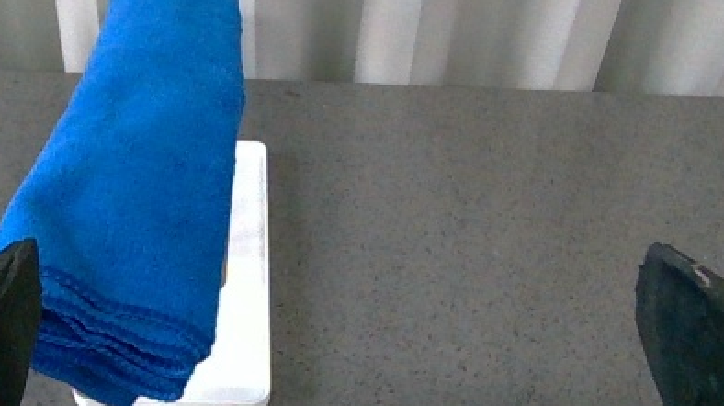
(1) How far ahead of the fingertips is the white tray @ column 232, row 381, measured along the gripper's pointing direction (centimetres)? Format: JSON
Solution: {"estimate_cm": 20.1}
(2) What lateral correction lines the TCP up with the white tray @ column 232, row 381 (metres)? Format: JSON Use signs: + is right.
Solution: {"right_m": -0.027}
